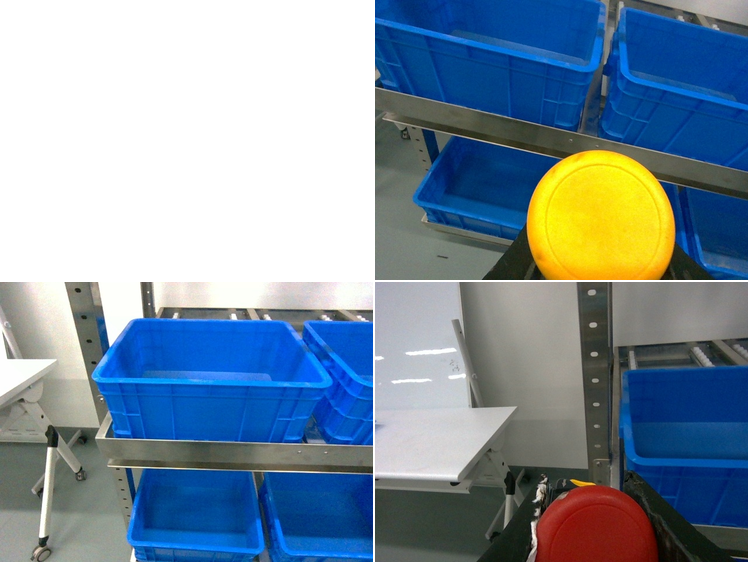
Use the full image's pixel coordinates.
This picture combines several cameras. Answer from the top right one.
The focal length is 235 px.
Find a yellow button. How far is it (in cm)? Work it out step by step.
Position in the image: (600, 213)
Edges: (527, 215), (673, 215)
Size in the image = 673 − 527 = 146 px
Real size ≈ 4.3 cm
Depth = focal length × real size ÷ size in the image = 235 × 4.3 ÷ 146 = 6.9 cm
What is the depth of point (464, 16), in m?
0.621
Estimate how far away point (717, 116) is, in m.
0.387
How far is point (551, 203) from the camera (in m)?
0.067
